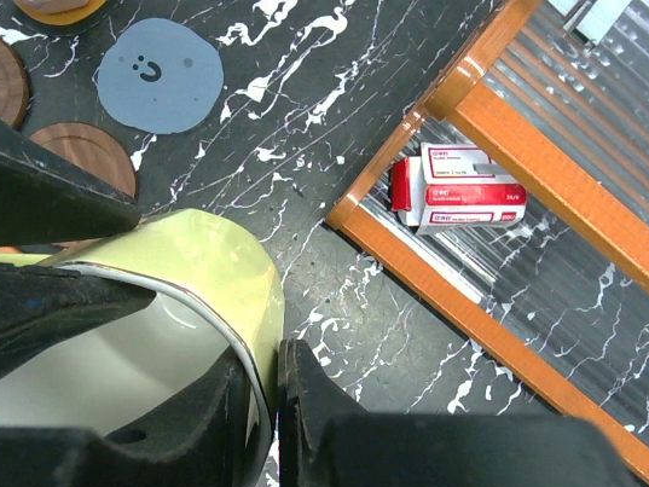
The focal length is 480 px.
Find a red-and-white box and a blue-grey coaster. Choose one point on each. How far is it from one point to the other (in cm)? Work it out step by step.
Red-and-white box: pixel (452, 186), depth ≈ 31.8 cm
Blue-grey coaster: pixel (160, 83), depth ≈ 34.0 cm
Difference in the image plane ≈ 21.8 cm
Depth difference = 34.0 - 31.8 = 2.2 cm
Total distance = √(difference in the image plane² + depth difference²) = √(21.8² + 2.2²) = 21.9 cm
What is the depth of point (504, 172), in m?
0.321
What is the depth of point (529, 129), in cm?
19.7
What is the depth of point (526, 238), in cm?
36.3
